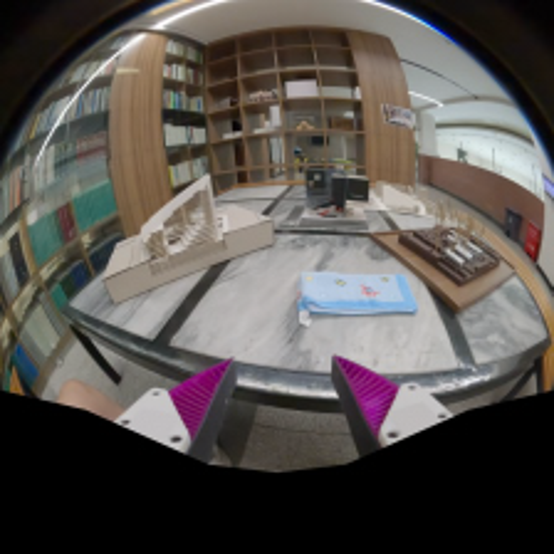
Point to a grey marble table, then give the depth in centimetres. column 236, row 310, 44.2 cm
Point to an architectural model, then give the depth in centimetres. column 186, row 241, 56.5 cm
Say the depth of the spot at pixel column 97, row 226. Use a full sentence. The scene depth at the spot at pixel column 97, row 226 is 123.7 cm.
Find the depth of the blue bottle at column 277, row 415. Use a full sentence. The camera can't see the blue bottle from here.
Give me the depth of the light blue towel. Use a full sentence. The light blue towel lies at roughly 42.5 cm from the camera.
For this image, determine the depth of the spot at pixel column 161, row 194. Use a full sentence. The range from the camera to the spot at pixel column 161, row 194 is 187.3 cm.
